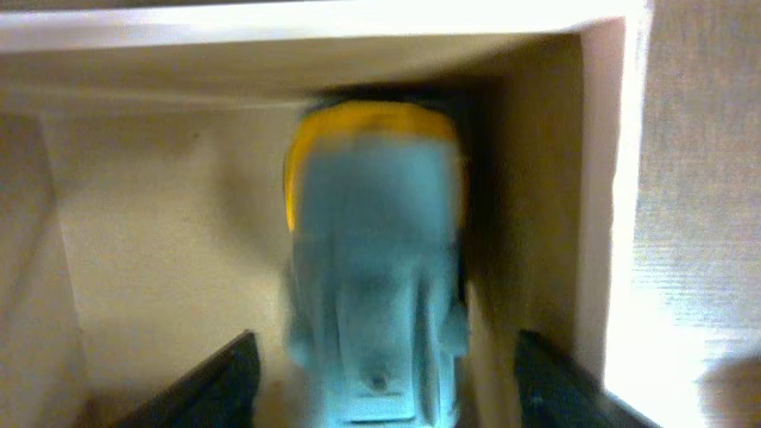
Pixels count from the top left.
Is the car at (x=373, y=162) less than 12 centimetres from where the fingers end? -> yes
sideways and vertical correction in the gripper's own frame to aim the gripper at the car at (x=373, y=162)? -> left by 0.1 centimetres; up by 4.0 centimetres
